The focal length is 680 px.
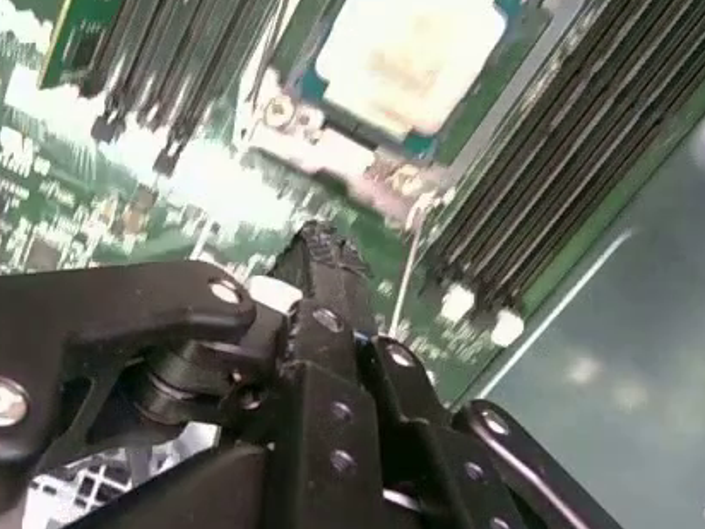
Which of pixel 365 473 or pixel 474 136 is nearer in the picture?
pixel 365 473

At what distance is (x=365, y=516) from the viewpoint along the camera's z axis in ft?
0.24

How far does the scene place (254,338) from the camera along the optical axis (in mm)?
116

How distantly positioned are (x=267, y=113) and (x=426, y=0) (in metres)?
0.05

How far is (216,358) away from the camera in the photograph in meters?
0.11

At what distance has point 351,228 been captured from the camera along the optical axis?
233mm

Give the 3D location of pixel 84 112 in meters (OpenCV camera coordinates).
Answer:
(-0.083, -0.047, 0.206)

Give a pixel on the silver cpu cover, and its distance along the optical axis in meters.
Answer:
(329, 160), 0.215 meters

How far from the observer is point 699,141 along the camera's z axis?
8.76 inches

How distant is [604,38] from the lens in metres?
0.21

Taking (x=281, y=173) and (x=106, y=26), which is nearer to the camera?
(x=106, y=26)

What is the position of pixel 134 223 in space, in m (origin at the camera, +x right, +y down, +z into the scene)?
(-0.074, -0.014, 0.227)

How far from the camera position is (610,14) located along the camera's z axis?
0.21 m

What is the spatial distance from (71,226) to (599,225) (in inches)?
7.01

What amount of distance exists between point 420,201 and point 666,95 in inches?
3.05

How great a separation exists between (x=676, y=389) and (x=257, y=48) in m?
0.15

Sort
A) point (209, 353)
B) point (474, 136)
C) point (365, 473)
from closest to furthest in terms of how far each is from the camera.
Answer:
point (365, 473), point (209, 353), point (474, 136)

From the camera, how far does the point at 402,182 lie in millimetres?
221
